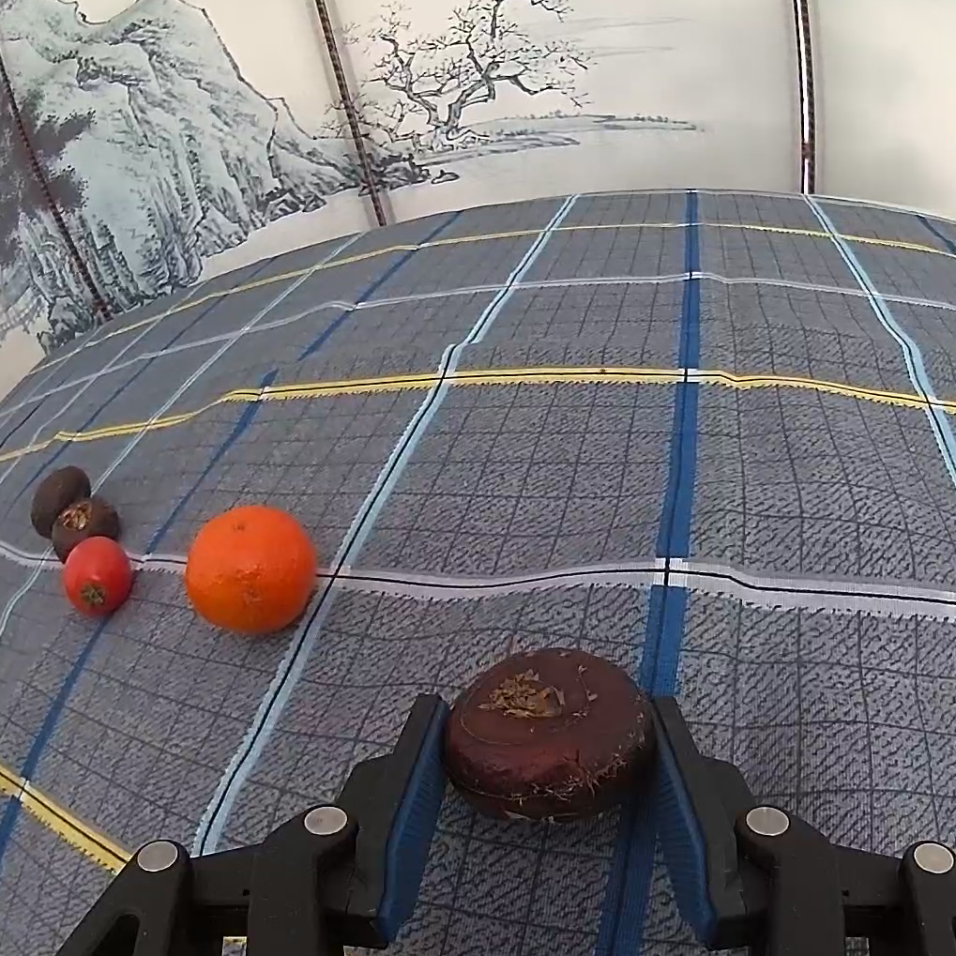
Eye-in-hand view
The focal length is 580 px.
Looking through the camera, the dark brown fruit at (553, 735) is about 4.0 in away.
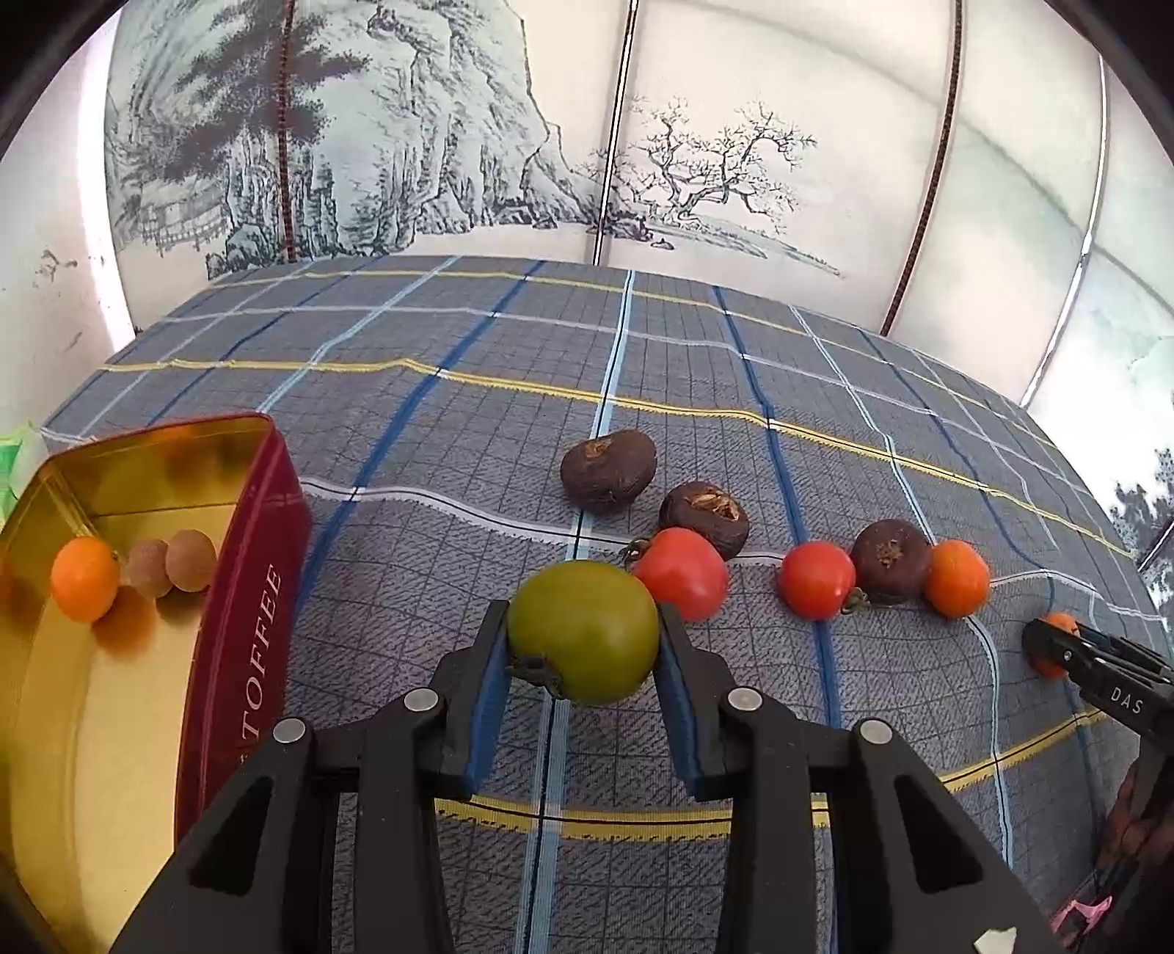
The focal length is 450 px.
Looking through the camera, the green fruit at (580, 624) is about 3.7 in away.
